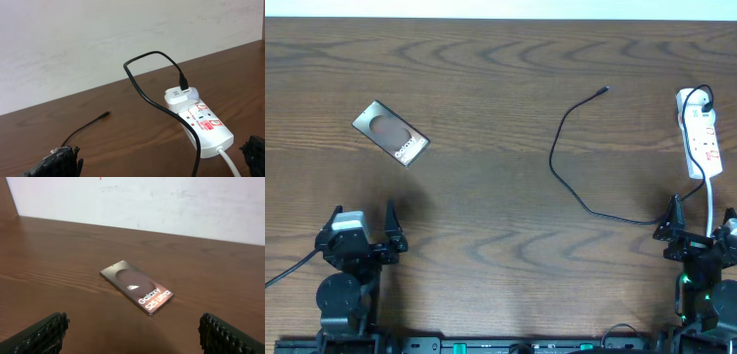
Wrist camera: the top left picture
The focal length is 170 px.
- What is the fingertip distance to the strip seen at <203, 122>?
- About 23.1 cm from the strip seen at <203, 122>.
